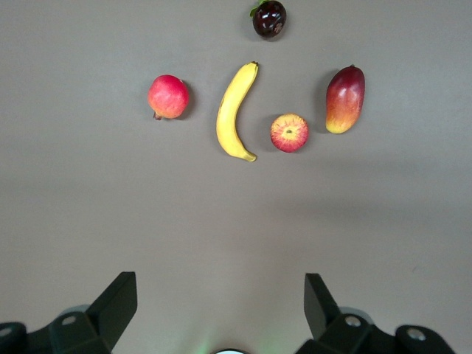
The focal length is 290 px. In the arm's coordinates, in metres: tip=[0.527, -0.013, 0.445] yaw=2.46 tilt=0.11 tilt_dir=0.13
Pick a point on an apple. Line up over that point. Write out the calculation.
Apple: pixel (289, 128)
Spot straight below the gripper: (249, 173)
Error right in the image ≈ 0.076 m
Error up in the image ≈ 0.092 m
Image right, in the arm's axes = (cos(yaw), sin(yaw)) = (cos(2.46), sin(2.46)) = (-0.777, 0.630)
Image up, in the arm's axes = (-sin(yaw), cos(yaw)) = (-0.630, -0.777)
Move = error right × image right + error up × image up = 0.076 × (-0.777, 0.630) + 0.092 × (-0.630, -0.777) = (-0.117, -0.024) m
New position = tip + move = (0.527, -0.013) + (-0.117, -0.024) = (0.410, -0.037) m
Distance to move = √((-0.117)² + (-0.024)²) = 0.119 m
Lined up already (within 0.02 m)? 0.119 ≥ 0.02, so no
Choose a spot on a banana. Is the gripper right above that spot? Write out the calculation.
Banana: pixel (240, 85)
Spot straight below the gripper: (249, 173)
Error right in the image ≈ -0.014 m
Error up in the image ≈ 0.176 m
Image right, in the arm's axes = (cos(yaw), sin(yaw)) = (cos(2.46), sin(2.46)) = (-0.777, 0.630)
Image up, in the arm's axes = (-sin(yaw), cos(yaw)) = (-0.630, -0.777)
Move = error right × image right + error up × image up = -0.014 × (-0.777, 0.630) + 0.176 × (-0.630, -0.777) = (-0.100, -0.146) m
New position = tip + move = (0.527, -0.013) + (-0.100, -0.146) = (0.427, -0.159) m
Distance to move = √((-0.100)² + (-0.146)²) = 0.177 m
Lined up (within 0.02 m)? 0.177 ≥ 0.02, so no
